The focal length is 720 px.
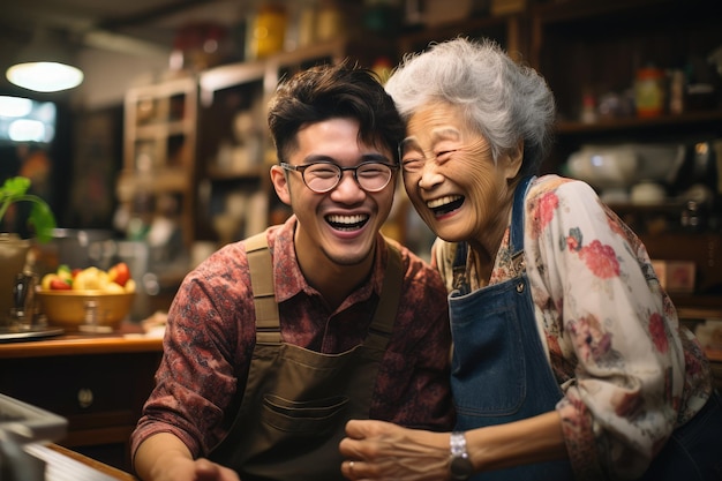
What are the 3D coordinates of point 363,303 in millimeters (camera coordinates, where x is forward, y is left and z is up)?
(1811, -7, -160)

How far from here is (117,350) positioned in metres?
2.06

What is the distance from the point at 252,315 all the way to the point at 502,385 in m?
0.60

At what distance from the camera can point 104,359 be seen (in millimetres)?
2082

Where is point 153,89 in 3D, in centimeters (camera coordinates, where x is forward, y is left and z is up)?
(607, 175, 128)

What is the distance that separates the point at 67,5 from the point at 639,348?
5.77 metres

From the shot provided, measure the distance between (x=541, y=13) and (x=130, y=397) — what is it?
2.55m

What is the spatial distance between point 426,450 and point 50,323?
149cm

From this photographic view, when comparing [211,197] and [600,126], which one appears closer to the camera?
[600,126]

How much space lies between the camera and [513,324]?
1.53m

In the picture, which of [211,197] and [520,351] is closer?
[520,351]

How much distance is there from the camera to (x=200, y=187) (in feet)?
18.5

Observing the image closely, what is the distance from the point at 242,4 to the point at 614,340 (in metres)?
4.87

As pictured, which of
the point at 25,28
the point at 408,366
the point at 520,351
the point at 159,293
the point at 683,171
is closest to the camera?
the point at 520,351

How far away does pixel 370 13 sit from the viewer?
433cm

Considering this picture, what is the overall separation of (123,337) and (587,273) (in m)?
1.39

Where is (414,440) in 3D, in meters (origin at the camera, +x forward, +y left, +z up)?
(1.31, -0.10, -0.37)

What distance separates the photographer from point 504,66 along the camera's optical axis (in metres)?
1.71

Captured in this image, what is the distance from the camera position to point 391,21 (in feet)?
14.2

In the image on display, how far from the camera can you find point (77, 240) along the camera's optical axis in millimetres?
2652

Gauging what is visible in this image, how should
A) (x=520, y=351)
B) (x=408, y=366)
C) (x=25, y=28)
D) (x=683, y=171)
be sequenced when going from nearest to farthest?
(x=520, y=351) → (x=408, y=366) → (x=683, y=171) → (x=25, y=28)

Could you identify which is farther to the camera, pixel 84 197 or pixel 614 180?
pixel 84 197

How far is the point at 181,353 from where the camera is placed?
160cm
